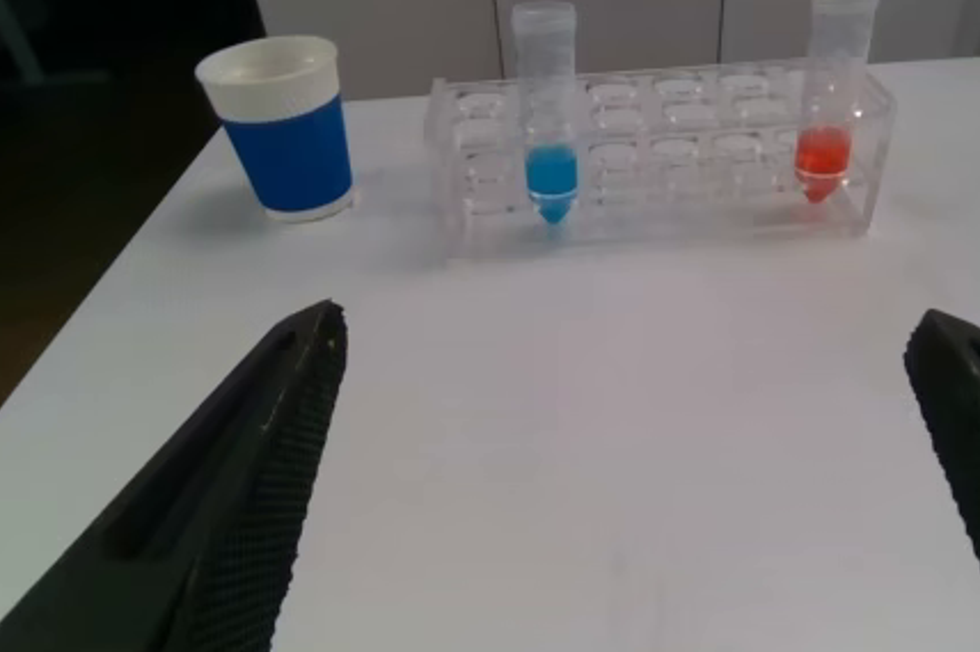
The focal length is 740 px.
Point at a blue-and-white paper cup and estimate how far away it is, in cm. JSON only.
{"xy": [273, 83], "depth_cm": 39.4}
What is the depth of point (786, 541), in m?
0.262
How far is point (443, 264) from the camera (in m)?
0.413
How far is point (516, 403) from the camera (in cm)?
32.4
